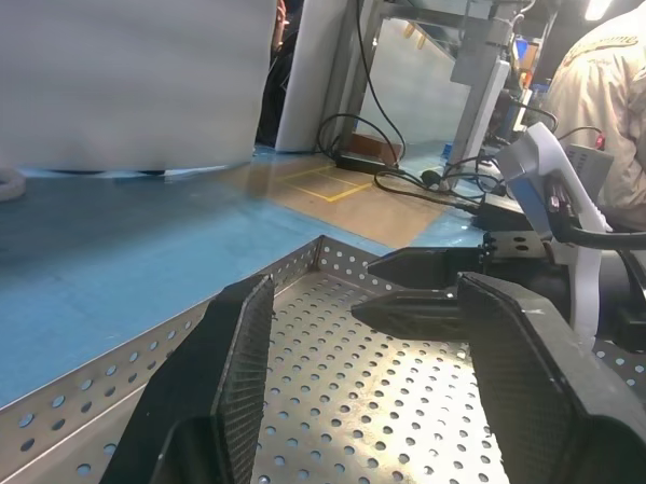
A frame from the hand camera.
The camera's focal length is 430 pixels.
The distance between the lens and point (x=283, y=398) is twenty-six centimetres.
Of point (x=292, y=138) and point (x=613, y=374), the camera is farther from point (x=292, y=138).
The estimated depth of point (x=104, y=179) from the camera is fifty-five centimetres.
By my estimate, point (x=471, y=427) is twenty-seven centimetres from the camera.
Measured from the camera, the farther of point (x=175, y=183) and point (x=63, y=440) is point (x=175, y=183).
